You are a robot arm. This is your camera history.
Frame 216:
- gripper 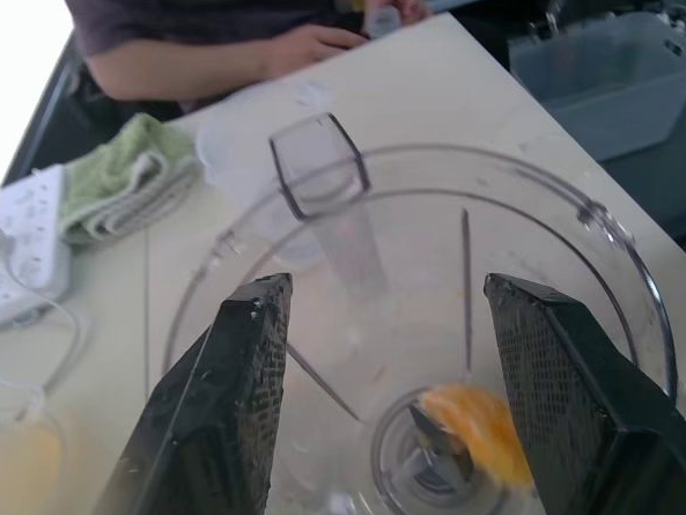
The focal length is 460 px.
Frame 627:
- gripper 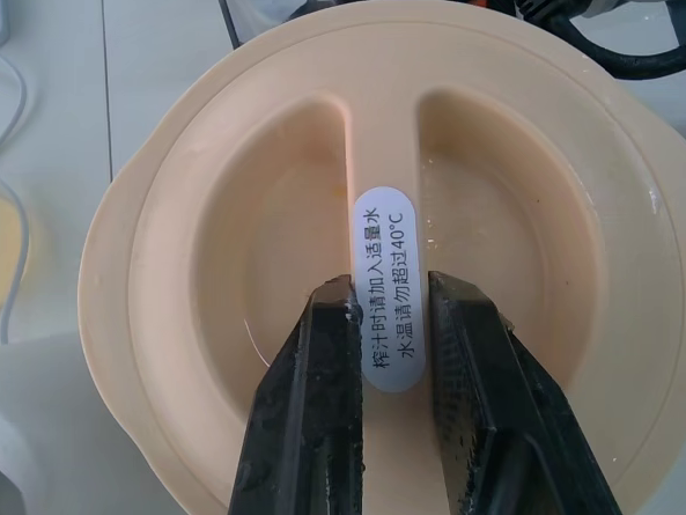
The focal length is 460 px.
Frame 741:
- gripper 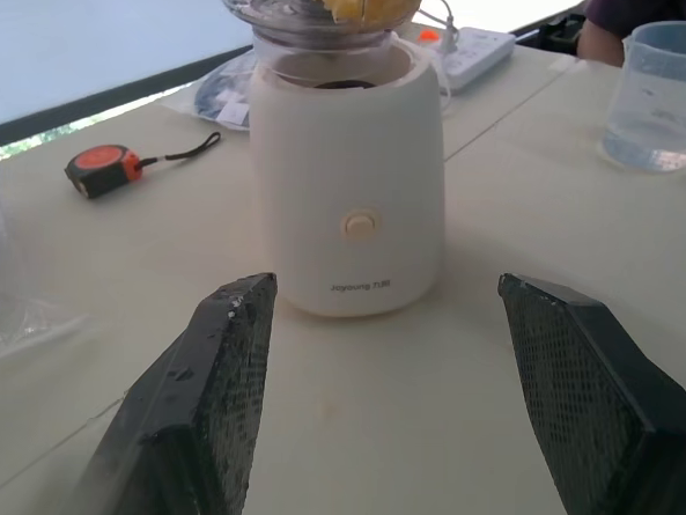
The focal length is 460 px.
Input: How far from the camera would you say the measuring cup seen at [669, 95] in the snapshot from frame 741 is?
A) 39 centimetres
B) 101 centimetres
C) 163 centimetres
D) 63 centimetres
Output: A
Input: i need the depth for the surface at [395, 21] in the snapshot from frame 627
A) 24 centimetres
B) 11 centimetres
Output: B
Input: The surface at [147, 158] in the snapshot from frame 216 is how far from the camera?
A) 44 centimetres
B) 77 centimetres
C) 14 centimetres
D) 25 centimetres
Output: A
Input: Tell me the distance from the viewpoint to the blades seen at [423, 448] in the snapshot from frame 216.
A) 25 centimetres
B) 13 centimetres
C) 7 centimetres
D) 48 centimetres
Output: A
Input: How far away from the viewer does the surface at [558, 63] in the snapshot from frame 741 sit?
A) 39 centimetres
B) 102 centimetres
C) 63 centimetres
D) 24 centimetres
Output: C
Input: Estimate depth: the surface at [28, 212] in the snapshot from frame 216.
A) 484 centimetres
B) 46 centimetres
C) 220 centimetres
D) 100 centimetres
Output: B
